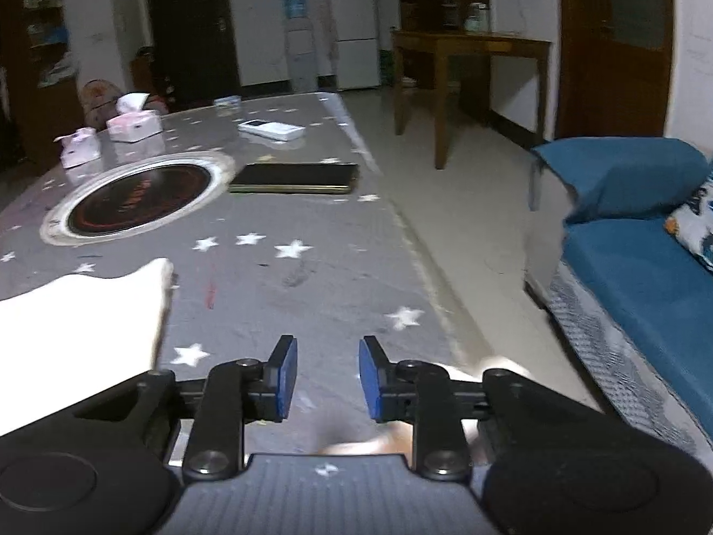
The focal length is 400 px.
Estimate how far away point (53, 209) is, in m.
0.54
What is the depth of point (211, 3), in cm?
402.0
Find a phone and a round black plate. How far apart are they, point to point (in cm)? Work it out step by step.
Phone: pixel (256, 176), depth ≈ 51.8 cm
Round black plate: pixel (124, 204), depth ≈ 53.1 cm
Offset across the image ≈ 20.5 cm
Depth offset = 53.1 − 51.8 = 1.3 cm
Distance = √(offset across the image² + depth offset²) = √(20.5² + 1.3²) = 20.5 cm
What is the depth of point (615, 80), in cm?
158.6
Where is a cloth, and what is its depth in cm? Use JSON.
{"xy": [618, 176], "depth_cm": 84.4}
